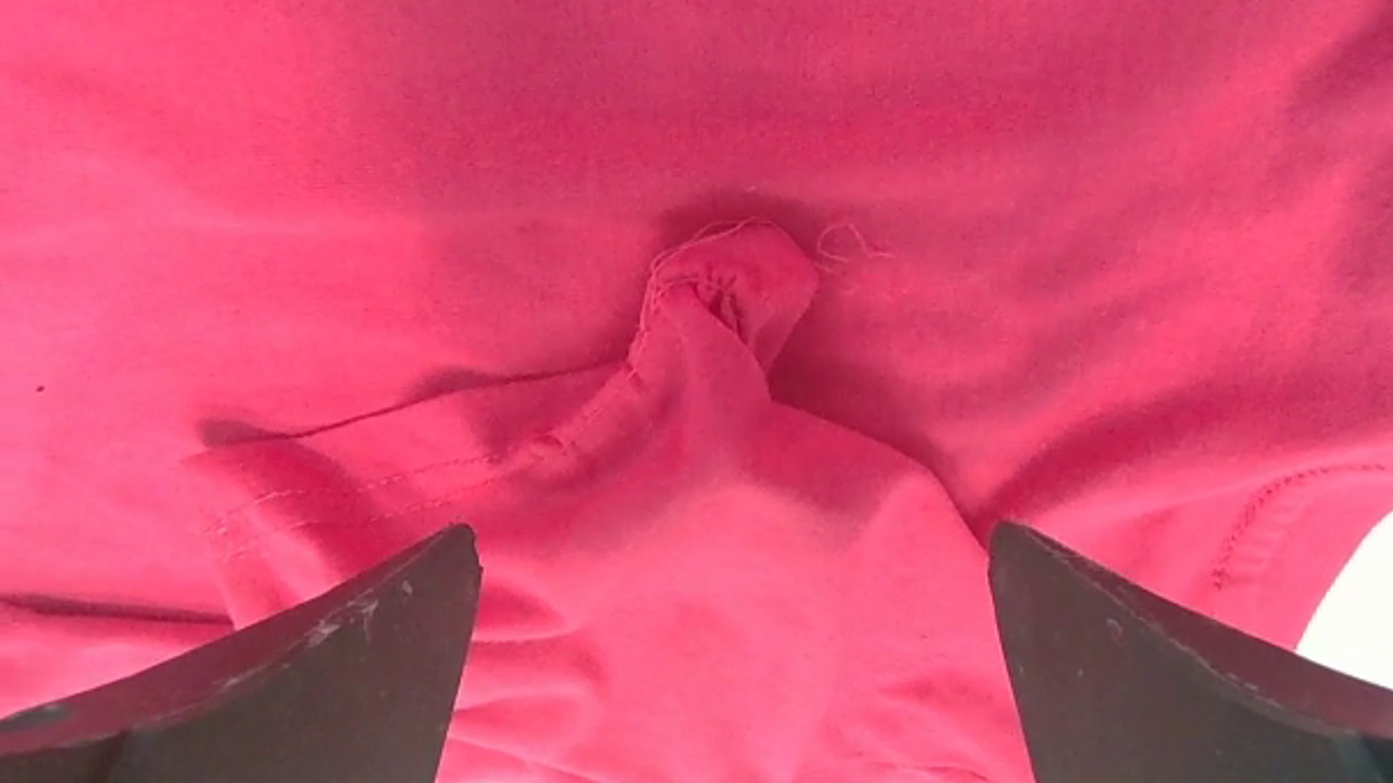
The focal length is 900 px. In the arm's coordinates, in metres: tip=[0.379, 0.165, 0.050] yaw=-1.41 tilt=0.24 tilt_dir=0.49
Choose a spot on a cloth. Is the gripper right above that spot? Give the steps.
Cloth: at (1067, 183)
Going straight down, the gripper lands at: (737, 497)
Gap right in the picture ≈ 0.050 m
Gap up in the picture ≈ 0.052 m
Picture right, in the arm's axes = (cos(yaw), sin(yaw)) = (cos(-1.41), sin(-1.41)) = (0.160, -0.987)
Picture up, in the arm's axes = (-sin(yaw), cos(yaw)) = (0.987, 0.160)
Move = gap right * picture right + gap up * picture up = 0.050 * (0.160, -0.987) + 0.052 * (0.987, 0.160) = (0.059, -0.041) m
New position = tip + move = (0.379, 0.165) + (0.059, -0.041) = (0.438, 0.124) m
Distance to move = sqrt(0.059^2 + (-0.041)^2) = 0.072 m
Lined up (within 0.02 m)? 0.072 >= 0.02, so no
